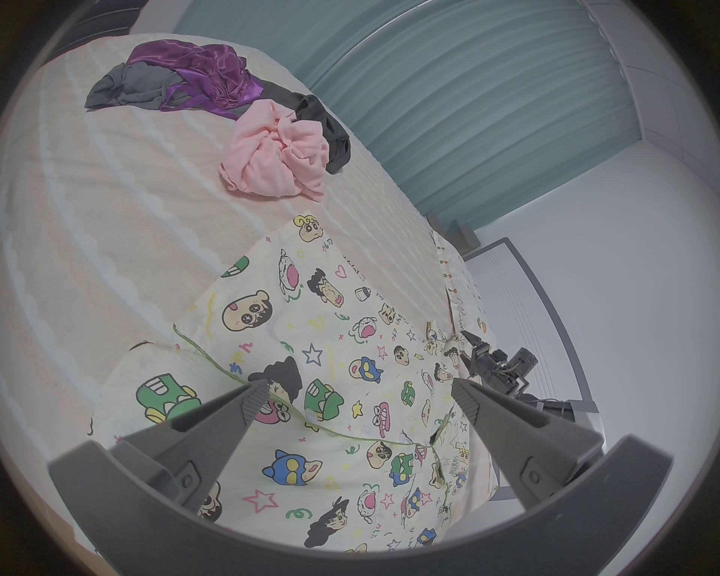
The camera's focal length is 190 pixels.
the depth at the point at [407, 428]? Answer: ~26.2 centimeters
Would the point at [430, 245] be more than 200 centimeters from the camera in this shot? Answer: nope
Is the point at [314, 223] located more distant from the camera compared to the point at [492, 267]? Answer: nope
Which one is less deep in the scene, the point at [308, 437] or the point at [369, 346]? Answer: the point at [308, 437]
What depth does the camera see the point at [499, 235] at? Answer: ~127.7 centimeters
